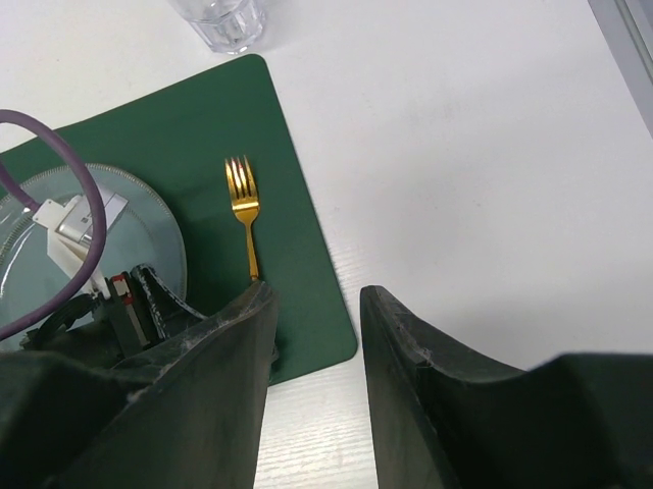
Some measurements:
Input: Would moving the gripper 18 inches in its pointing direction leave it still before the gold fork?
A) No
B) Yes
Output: A)
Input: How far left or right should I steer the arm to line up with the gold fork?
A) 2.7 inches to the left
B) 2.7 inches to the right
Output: A)
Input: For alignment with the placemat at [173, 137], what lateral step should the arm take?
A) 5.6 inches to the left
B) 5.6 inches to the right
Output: A)
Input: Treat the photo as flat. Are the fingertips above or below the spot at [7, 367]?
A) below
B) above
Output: B)
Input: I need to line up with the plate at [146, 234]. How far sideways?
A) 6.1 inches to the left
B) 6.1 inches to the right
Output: A)
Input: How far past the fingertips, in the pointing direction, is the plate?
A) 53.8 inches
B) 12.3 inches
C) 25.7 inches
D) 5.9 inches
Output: D)
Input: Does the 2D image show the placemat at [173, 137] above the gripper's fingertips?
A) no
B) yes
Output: B)
